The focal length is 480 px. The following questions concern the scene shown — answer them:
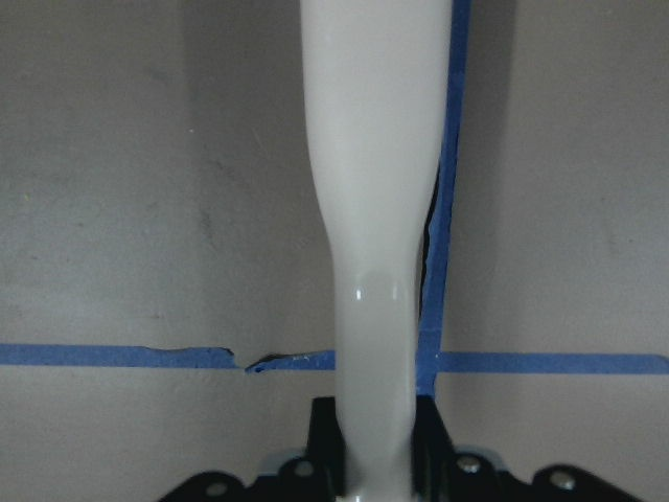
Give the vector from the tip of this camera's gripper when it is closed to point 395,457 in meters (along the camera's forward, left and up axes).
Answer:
(-0.022, -0.005, 0.000)

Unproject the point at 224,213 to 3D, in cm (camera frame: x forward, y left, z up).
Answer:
(18.9, 4.6, 1.3)

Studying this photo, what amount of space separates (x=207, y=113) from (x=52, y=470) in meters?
0.178

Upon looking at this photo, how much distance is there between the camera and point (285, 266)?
0.196 meters

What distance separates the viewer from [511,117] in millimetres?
180

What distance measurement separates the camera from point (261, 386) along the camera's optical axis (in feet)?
0.691

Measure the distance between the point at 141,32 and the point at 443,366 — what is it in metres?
0.176

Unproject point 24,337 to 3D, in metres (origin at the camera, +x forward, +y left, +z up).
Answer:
(0.202, 0.133, -0.038)

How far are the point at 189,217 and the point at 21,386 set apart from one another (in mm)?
109

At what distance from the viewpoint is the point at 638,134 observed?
18.3 centimetres

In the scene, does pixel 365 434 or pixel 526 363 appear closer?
pixel 365 434

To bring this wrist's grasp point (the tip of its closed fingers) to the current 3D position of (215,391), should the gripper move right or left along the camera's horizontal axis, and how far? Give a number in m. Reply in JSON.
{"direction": "left", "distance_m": 0.065}

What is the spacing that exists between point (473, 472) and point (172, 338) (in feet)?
0.453

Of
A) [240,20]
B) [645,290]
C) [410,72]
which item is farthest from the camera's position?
[645,290]

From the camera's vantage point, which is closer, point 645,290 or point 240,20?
point 240,20

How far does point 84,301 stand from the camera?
7.81 inches

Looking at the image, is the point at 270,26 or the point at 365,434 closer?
the point at 365,434

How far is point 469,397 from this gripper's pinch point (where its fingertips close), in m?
0.071

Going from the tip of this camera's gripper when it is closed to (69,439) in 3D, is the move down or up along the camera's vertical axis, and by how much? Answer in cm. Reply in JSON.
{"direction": "down", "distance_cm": 2.6}

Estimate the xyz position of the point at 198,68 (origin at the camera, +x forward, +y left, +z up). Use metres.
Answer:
(0.174, 0.052, 0.065)

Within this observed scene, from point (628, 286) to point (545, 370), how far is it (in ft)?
0.163

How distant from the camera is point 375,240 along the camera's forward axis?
0.445ft

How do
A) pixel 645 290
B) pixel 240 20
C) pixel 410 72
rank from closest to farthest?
pixel 410 72 < pixel 240 20 < pixel 645 290

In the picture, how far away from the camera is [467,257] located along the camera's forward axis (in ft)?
0.641

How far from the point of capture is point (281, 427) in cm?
21.6

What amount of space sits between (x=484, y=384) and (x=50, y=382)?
0.189 metres

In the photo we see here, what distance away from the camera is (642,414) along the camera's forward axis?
0.218 m
